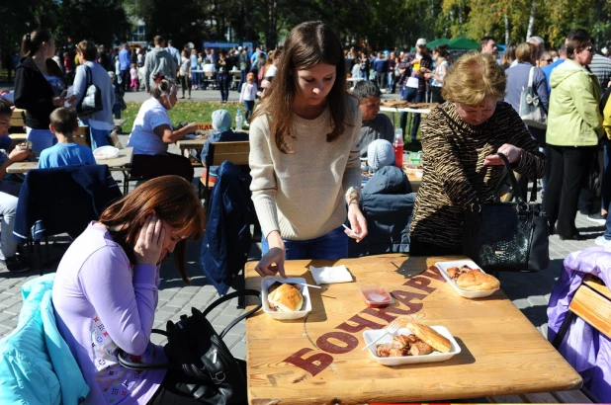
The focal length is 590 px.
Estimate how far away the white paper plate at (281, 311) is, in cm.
231.8
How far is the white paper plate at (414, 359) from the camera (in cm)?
196.2
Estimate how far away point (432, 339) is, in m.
2.027
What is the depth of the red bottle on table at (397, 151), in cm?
545.7
